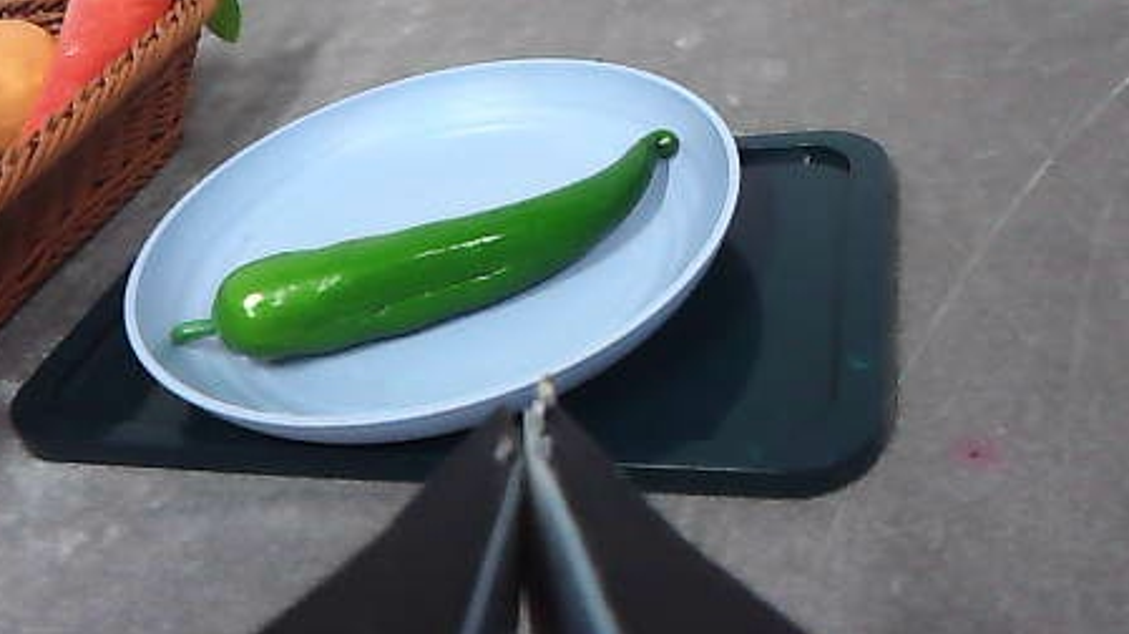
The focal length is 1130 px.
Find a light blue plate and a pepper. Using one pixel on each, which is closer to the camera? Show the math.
Light blue plate: pixel (456, 147), depth ≈ 43.6 cm
Pepper: pixel (431, 270), depth ≈ 33.8 cm
Compare the depths: 33.8 < 43.6
Closer to the camera: pepper
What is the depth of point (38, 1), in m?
0.526
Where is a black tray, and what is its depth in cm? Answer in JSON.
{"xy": [805, 345], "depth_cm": 31.5}
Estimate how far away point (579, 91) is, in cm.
42.7
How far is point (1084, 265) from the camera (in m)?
0.323
